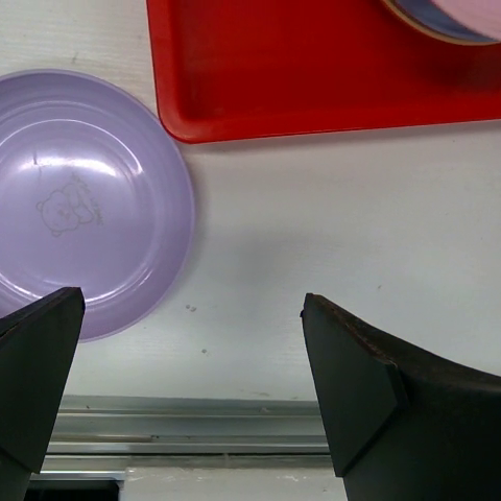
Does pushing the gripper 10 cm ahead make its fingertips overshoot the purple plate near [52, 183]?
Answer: No
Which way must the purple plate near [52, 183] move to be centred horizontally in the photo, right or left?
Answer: Right
